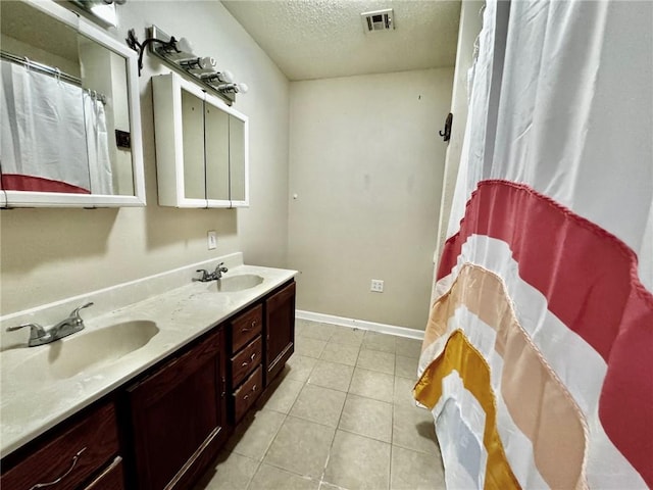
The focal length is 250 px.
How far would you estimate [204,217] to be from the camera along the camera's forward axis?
5.46ft

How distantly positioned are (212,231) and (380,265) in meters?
1.63

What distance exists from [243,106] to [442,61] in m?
1.71

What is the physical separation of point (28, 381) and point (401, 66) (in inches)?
115

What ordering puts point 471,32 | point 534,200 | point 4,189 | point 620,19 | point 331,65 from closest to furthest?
1. point 620,19
2. point 534,200
3. point 4,189
4. point 471,32
5. point 331,65

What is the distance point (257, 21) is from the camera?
1817mm

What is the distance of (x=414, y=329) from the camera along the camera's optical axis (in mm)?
2605

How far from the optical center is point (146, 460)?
83 centimetres

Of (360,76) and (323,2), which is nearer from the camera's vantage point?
(323,2)

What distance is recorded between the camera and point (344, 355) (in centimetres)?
227

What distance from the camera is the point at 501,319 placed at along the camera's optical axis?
763mm

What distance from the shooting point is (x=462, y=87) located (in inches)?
61.9

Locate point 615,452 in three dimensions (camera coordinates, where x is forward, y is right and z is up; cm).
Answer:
(38, 44, -31)

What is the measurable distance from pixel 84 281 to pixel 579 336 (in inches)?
62.4

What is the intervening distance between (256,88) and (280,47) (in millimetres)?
381

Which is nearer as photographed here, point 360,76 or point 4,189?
point 4,189

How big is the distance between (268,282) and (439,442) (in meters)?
1.29

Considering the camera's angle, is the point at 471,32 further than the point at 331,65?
No

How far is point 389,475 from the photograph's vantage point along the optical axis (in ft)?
4.15

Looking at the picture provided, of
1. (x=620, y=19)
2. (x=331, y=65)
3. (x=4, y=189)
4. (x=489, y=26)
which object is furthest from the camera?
(x=331, y=65)

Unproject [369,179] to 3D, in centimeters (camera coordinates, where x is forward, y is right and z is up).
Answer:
(254, 43, 66)

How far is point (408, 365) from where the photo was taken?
2.15 m

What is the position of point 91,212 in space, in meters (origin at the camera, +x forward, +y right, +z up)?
(1.05, -0.97, 0.13)
